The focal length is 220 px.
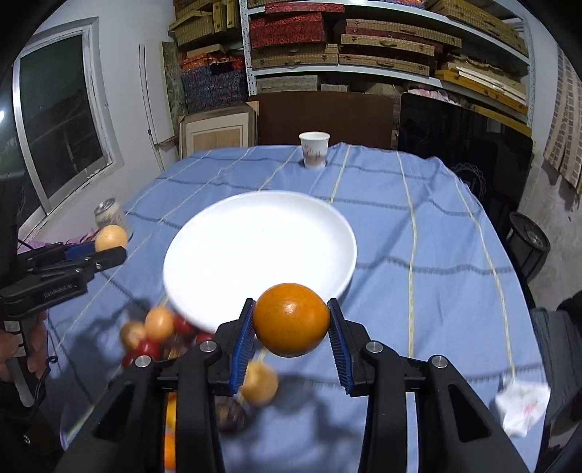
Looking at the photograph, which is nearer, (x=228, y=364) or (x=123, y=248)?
(x=228, y=364)

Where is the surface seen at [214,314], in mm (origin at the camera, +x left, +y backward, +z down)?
(88, -234, 75)

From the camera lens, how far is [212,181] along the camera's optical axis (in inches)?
20.54

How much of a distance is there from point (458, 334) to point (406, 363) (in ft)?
0.681

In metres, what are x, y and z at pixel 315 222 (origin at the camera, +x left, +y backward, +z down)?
(-0.034, -0.341, -0.039)

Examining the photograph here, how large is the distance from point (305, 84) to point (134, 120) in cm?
113.7

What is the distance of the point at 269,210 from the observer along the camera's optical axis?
0.370m

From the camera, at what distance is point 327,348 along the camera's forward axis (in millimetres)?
211

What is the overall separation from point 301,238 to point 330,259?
0.206ft

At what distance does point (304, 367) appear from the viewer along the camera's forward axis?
199mm

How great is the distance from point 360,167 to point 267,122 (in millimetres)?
992

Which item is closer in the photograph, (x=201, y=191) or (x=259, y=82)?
(x=201, y=191)

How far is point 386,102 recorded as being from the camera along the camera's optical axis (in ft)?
3.283

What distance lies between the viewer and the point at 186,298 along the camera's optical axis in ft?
0.800

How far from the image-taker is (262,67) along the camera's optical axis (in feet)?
3.413

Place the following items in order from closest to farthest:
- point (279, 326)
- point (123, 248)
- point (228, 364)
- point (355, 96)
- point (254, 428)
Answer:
1. point (228, 364)
2. point (279, 326)
3. point (254, 428)
4. point (123, 248)
5. point (355, 96)

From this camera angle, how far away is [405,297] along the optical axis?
0.818 ft

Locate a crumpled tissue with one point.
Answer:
(520, 404)
